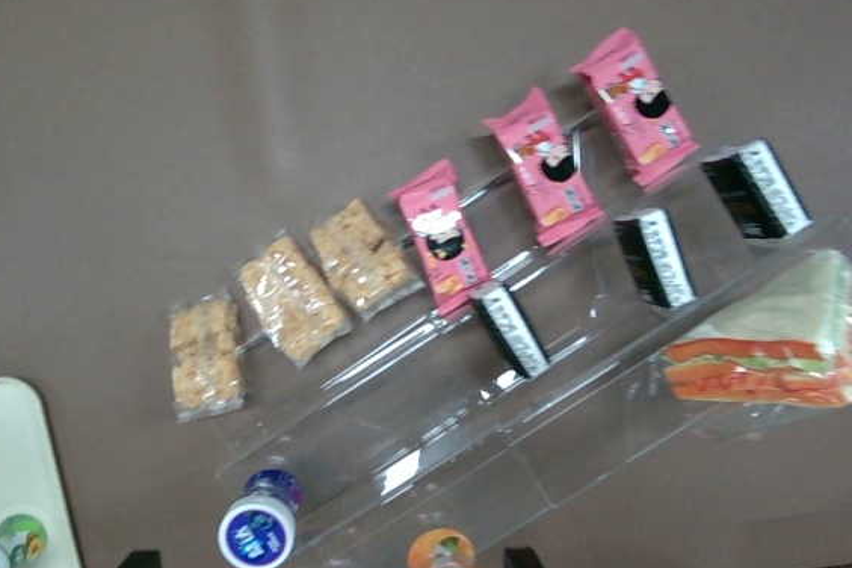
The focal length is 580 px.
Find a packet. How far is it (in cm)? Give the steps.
Location: (626, 88)
Opposite edges: (600, 45), (672, 171)
Size in the image = √((672 − 600)² + (171 − 45)²) = 145 px
Actual size ≈ 12.3 cm
Distance from the camera = focal length × actual size / size in the image = 580 × 12.3 / 145 = 49.2 cm
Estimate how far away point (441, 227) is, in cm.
49.9
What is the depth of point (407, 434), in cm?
58.9
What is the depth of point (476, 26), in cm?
53.7
